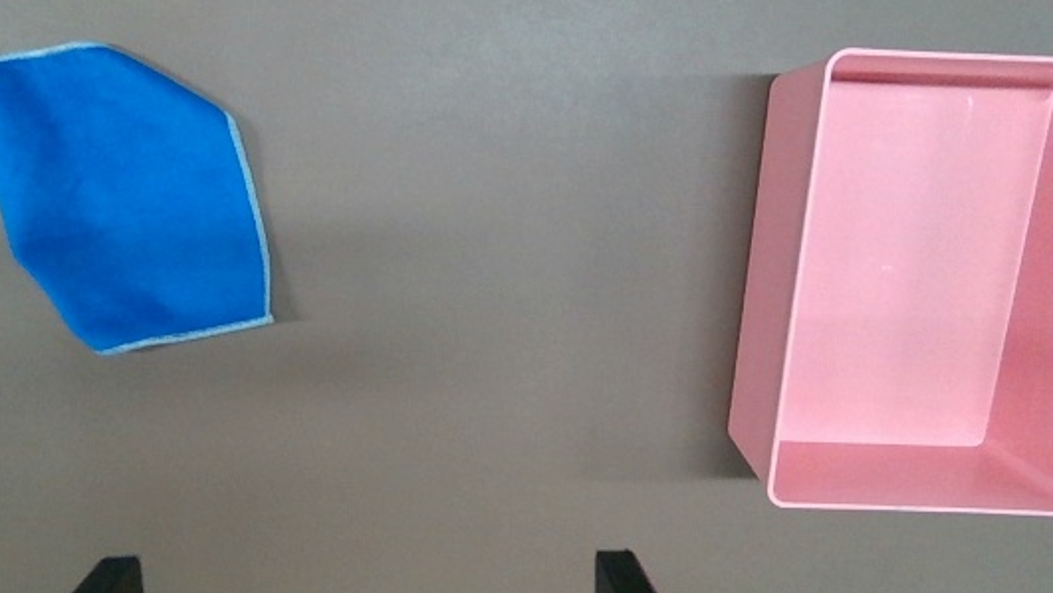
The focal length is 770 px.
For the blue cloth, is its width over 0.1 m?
Yes.
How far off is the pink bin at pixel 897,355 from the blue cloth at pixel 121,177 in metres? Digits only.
0.651
